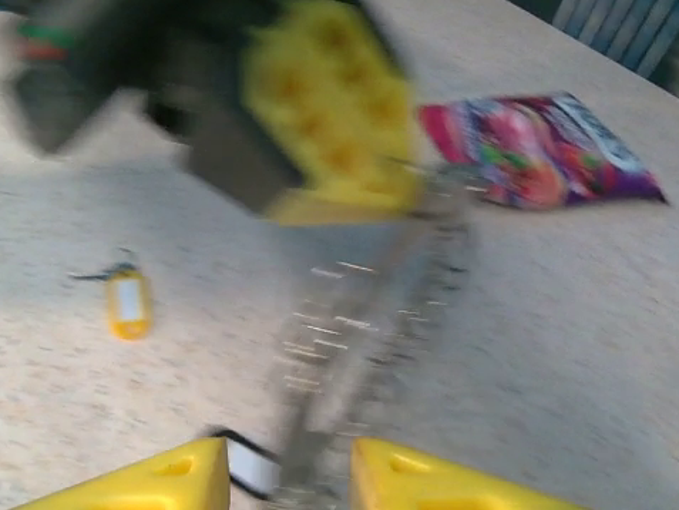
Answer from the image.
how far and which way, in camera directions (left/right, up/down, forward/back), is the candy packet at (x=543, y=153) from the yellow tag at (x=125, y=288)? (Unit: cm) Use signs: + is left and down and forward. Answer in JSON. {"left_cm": -29.0, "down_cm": -9.7, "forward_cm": 7.9}
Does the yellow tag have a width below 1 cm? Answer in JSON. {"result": false}
